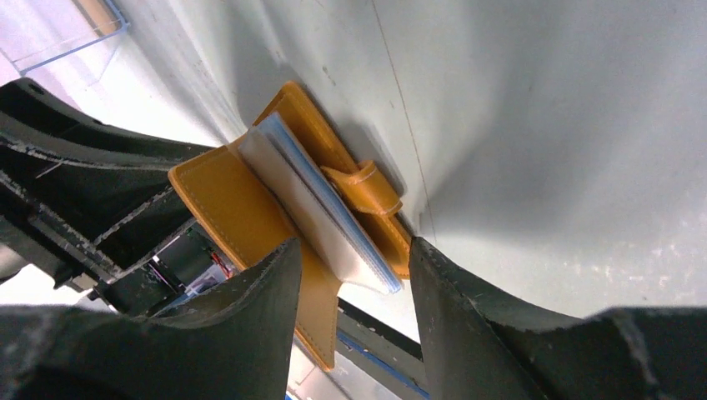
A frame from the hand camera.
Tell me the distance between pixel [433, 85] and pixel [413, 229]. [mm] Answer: 69 mm
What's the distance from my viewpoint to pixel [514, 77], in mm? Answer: The depth is 82 mm.
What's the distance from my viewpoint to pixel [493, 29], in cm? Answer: Looks like 7.9 cm.
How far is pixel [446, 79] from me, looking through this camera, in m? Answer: Estimated at 0.095 m.
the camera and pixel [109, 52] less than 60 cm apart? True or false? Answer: True.
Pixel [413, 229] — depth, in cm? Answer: Looks like 15.2 cm.
